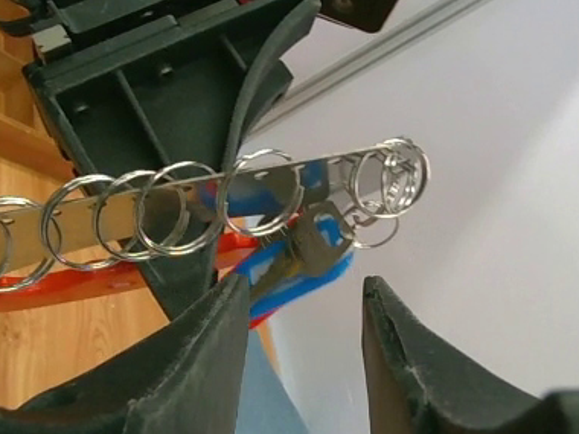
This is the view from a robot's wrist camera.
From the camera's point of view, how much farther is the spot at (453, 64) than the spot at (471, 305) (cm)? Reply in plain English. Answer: Along the optical axis, the spot at (453, 64) lies beyond the spot at (471, 305) by 13.5 centimetres.
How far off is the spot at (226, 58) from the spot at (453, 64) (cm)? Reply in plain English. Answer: The 3D distance between the spot at (453, 64) and the spot at (226, 58) comes to 78.6 centimetres.
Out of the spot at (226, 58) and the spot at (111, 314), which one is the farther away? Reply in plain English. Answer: From the camera's viewpoint, the farther of the spot at (226, 58) and the spot at (111, 314) is the spot at (111, 314).
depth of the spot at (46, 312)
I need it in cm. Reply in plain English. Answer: The range from the camera to the spot at (46, 312) is 56.7 centimetres.
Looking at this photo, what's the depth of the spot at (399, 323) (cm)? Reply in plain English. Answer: The spot at (399, 323) is at a depth of 10.8 centimetres.
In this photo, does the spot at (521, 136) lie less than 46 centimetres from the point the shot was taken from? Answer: no
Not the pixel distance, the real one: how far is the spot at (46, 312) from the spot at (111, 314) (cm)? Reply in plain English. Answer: The direct distance between the spot at (46, 312) and the spot at (111, 314) works out to 8.3 centimetres.
